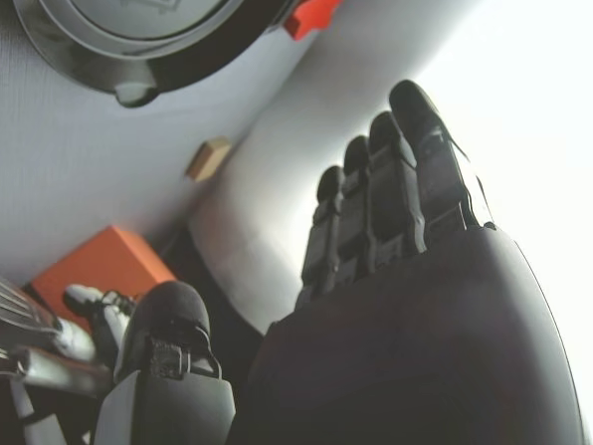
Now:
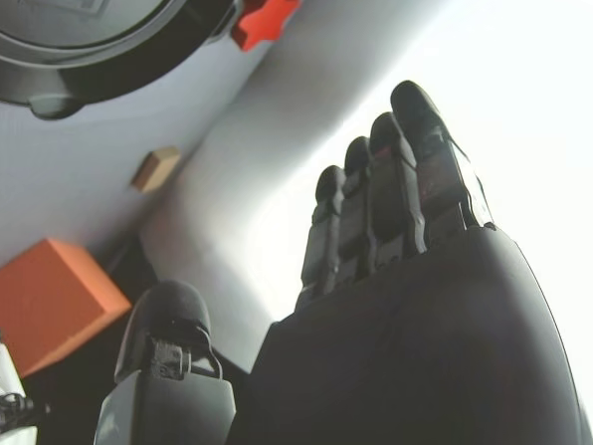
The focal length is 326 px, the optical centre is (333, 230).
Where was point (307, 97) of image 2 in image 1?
[353, 84]
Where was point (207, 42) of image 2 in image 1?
[266, 31]
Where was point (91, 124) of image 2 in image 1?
[157, 114]
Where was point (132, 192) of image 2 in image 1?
[187, 181]
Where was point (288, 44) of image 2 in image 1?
[334, 32]
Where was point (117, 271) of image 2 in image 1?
[168, 258]
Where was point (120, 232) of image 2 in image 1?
[173, 220]
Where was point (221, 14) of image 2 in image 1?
[281, 3]
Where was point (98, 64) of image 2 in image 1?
[171, 54]
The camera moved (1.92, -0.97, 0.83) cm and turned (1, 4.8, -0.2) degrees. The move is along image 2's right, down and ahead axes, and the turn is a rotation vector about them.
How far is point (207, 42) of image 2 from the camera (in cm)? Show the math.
Match in image 1: (266, 31)
Lens distortion: small
Corrected for the turn = (266, 31) rotated by (-1, -4.8, 0.2) degrees = (239, 34)
Parallax in x = 239 - 207 = 32 px
Pixels from centre = 239 - 333 = -94 px
Depth = (focal length × move right - pixels from centre × move ahead) / parallax = (326 × 1.92 - (-94) × 0.83) / 32 = (625.92 - (-78.02)) / 32 = 703.94 / 32 = 22.0 cm
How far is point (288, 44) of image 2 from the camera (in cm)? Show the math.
Match in image 1: (334, 32)
Lens distortion: small
Corrected for the turn = (334, 32) rotated by (-1, -4.8, 0.2) degrees = (307, 39)
Parallax in x = 307 - 288 = 19 px
Pixels from centre = 307 - 333 = -26 px
Depth = (focal length × move right - pixels from centre × move ahead) / parallax = (326 × 1.92 - (-26) × 0.83) / 19 = (625.92 - (-21.58)) / 19 = 647.5 / 19 = 34.1 cm
